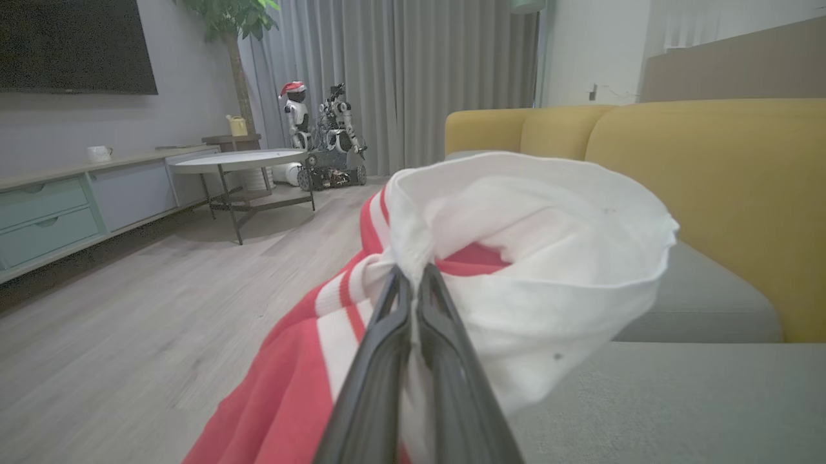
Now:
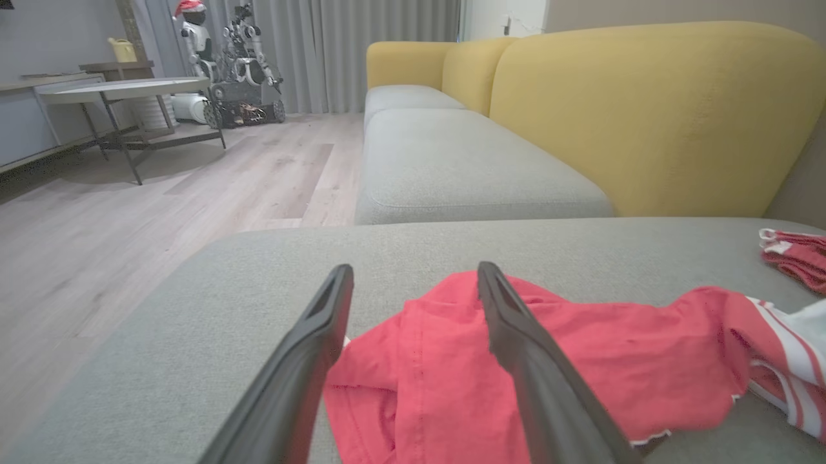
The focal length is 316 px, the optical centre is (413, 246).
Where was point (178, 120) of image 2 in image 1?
[275, 182]
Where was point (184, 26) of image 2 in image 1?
[288, 103]
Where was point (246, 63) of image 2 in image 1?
[337, 134]
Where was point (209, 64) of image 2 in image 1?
[305, 135]
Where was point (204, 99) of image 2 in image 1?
[298, 165]
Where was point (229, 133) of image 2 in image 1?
[318, 195]
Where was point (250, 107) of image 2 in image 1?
[337, 172]
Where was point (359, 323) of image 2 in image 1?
out of view
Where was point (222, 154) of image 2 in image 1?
[312, 216]
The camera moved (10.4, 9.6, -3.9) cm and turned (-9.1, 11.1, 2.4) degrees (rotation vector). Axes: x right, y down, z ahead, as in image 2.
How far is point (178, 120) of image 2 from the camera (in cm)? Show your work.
Same point in image 1: (275, 182)
Lens distortion: small
Corrected for the turn = (275, 182) rotated by (9.1, -11.1, -2.4) degrees = (180, 125)
Disparity in y = 125 - 120 = 5 px, too small to triangulate
Depth by eye ≈ 293.8 cm
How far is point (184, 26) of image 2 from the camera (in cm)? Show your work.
Same point in image 1: (288, 103)
Lens distortion: too large to triangulate
Depth by eye ≈ 271.0 cm
